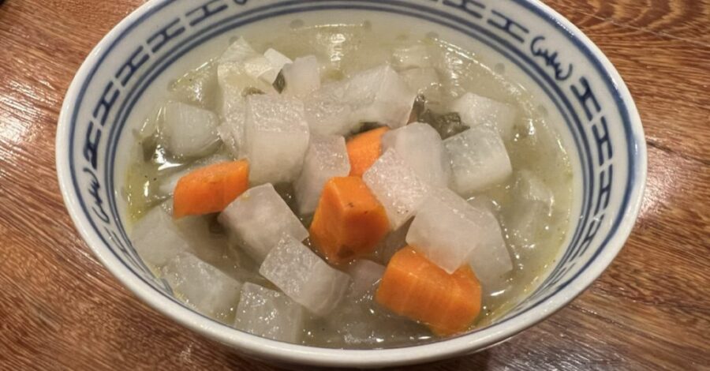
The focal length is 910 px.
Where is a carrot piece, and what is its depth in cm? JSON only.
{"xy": [430, 293], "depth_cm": 21.2}
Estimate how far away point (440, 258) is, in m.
0.214
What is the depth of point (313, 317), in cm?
22.2
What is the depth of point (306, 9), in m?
0.289
